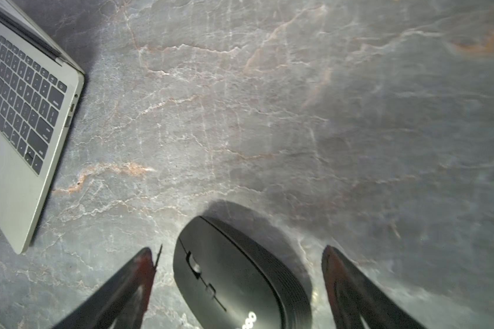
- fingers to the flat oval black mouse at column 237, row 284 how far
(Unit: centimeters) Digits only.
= 2.8
